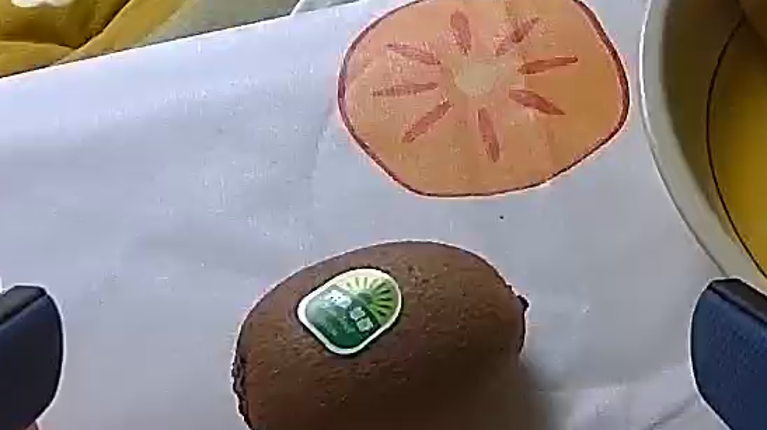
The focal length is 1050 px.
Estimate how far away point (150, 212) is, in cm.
28.8
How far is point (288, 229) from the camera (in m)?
0.28
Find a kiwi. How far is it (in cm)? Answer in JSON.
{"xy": [379, 371], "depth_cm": 20.8}
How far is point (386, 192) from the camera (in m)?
0.28
